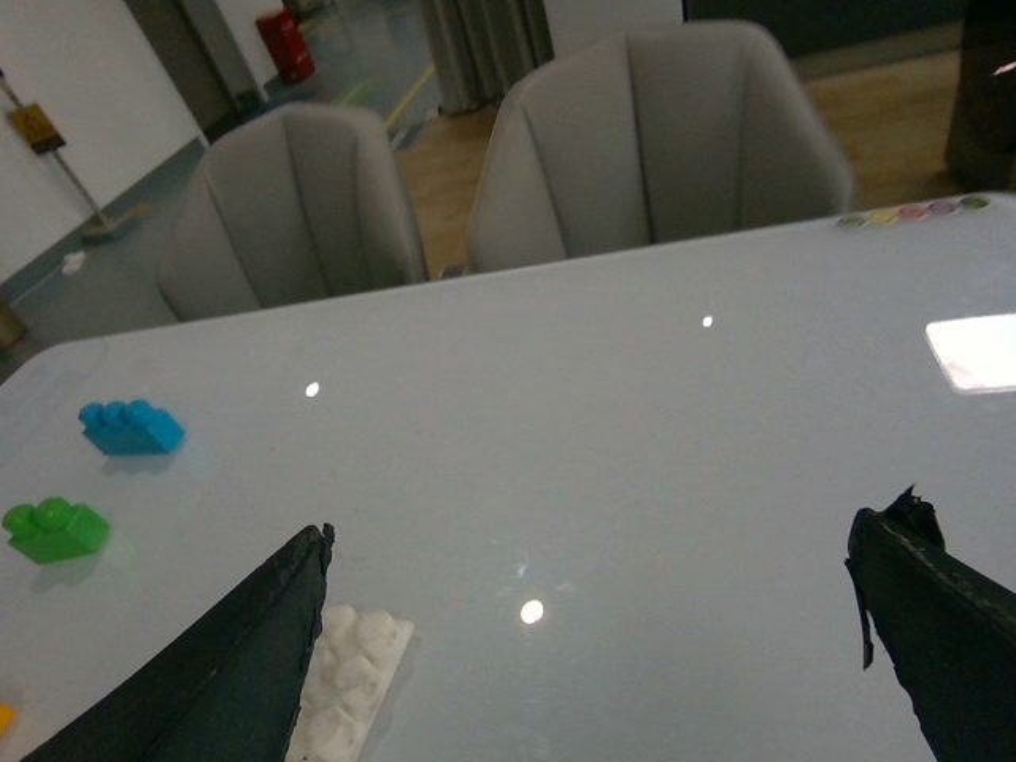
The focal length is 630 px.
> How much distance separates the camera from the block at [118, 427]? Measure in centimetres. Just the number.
66.5
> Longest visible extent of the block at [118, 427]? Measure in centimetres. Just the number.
10.2
